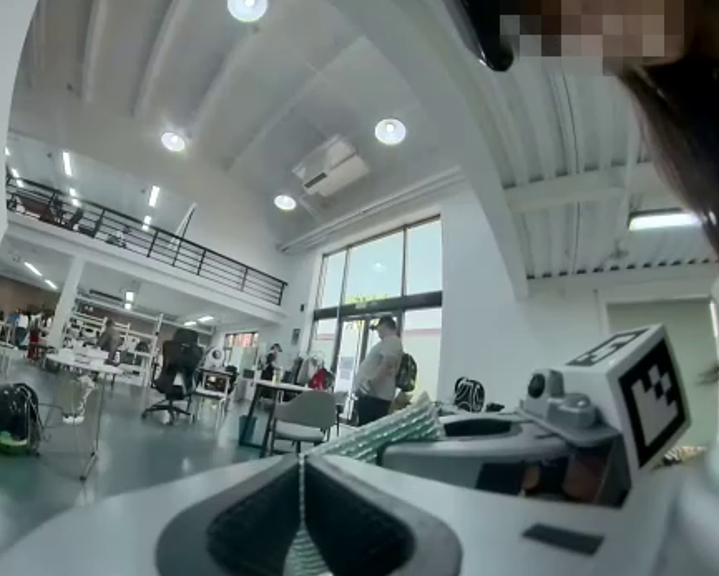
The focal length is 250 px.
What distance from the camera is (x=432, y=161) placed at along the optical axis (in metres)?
5.002

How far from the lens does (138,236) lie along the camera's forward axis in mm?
4384

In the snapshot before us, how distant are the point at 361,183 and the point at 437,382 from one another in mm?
4819

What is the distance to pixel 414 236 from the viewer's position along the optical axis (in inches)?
213.87

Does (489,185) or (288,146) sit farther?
(288,146)

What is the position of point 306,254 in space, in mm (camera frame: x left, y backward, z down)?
(1549, -7339, -1014)

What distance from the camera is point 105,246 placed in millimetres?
3503

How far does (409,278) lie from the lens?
5110mm

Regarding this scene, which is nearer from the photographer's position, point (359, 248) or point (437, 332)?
point (437, 332)

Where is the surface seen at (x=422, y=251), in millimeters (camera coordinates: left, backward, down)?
(-1271, -5156, -743)

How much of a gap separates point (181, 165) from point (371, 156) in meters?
4.705

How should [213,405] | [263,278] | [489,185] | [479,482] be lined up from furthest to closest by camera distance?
[263,278], [213,405], [489,185], [479,482]

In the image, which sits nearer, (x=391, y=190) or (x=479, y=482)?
(x=479, y=482)

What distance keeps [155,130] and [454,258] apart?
24.258ft

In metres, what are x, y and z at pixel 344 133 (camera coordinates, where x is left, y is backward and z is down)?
(0.203, -5.076, -3.303)

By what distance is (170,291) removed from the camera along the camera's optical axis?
5.070 m

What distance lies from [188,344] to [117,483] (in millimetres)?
1899

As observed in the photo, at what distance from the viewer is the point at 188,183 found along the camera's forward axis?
5391 millimetres

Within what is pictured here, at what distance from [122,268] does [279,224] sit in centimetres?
479.2

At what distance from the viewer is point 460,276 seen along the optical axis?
4.178m

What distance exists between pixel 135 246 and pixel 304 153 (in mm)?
4581

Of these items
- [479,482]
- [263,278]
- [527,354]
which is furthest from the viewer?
[263,278]

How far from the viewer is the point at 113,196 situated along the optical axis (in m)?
4.787
